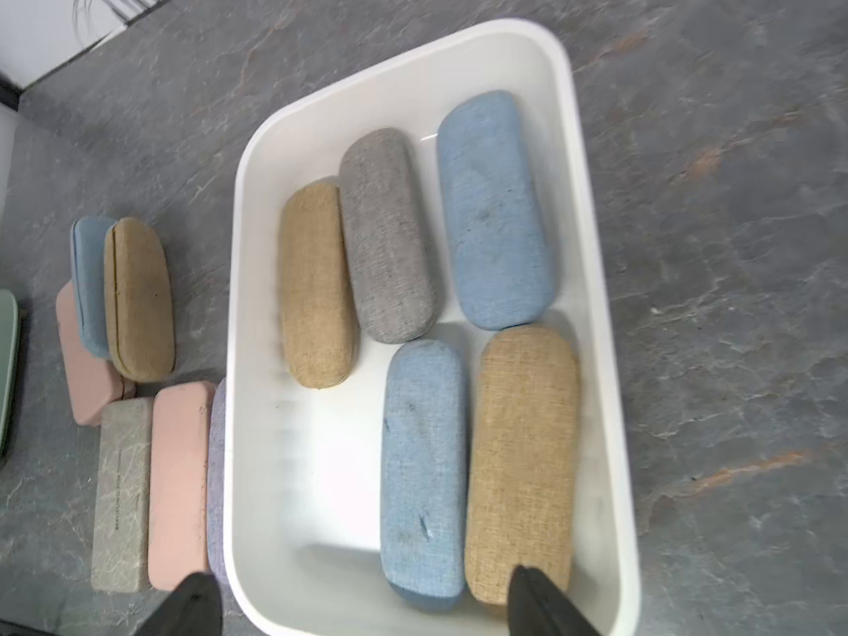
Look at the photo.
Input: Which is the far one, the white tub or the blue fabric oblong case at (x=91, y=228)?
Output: The blue fabric oblong case, I'd say.
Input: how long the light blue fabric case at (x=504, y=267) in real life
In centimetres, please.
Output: I'd guess 15.4 centimeters.
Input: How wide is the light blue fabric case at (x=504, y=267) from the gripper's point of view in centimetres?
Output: 6.0 centimeters or so.
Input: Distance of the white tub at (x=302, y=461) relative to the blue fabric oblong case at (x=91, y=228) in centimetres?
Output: 33.8 centimeters or so.
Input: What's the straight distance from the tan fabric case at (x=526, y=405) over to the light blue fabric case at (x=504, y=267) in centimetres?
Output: They're about 8.3 centimeters apart.
